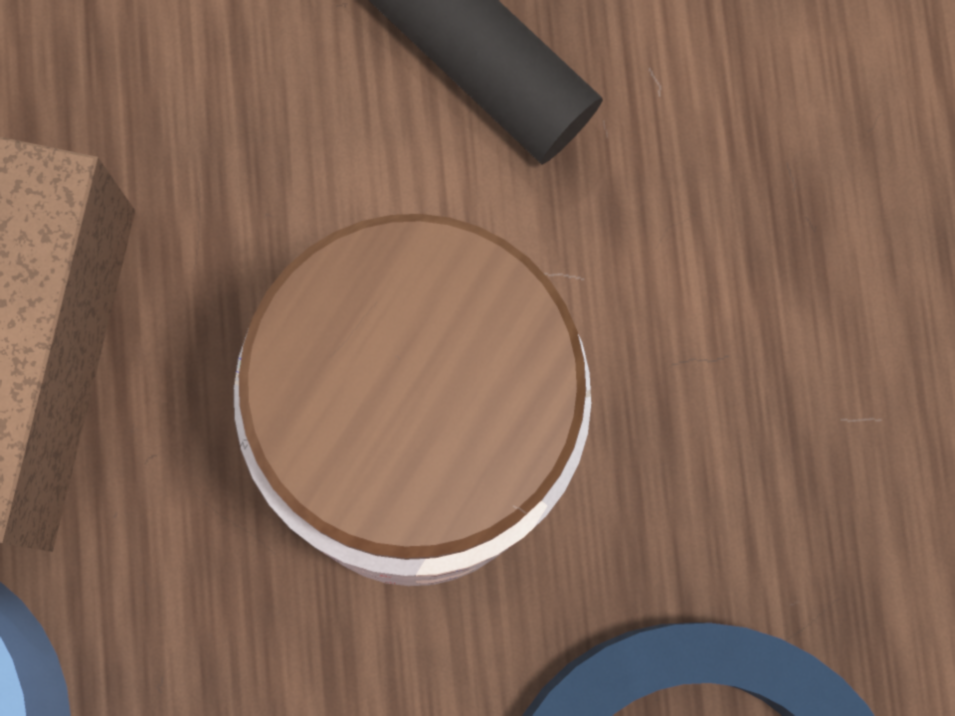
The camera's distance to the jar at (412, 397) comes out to 30 cm.
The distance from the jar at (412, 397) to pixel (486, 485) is 2 cm.
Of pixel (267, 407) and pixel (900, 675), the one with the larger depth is pixel (900, 675).
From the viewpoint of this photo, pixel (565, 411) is 30 cm away.
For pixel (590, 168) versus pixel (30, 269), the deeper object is pixel (590, 168).
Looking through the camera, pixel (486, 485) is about 30 cm away.
